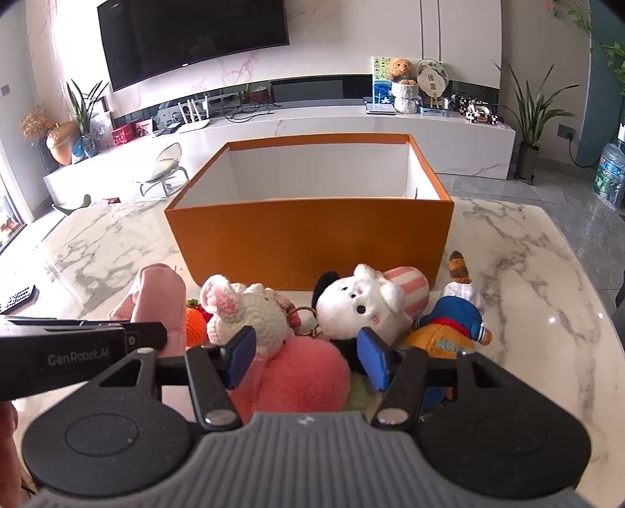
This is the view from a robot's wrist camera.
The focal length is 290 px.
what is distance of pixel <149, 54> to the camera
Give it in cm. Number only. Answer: 121
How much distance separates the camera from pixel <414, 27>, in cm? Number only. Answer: 111
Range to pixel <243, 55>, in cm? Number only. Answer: 133
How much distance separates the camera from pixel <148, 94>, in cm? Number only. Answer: 151
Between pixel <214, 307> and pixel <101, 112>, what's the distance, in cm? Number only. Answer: 230
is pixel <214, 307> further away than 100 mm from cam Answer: Yes.
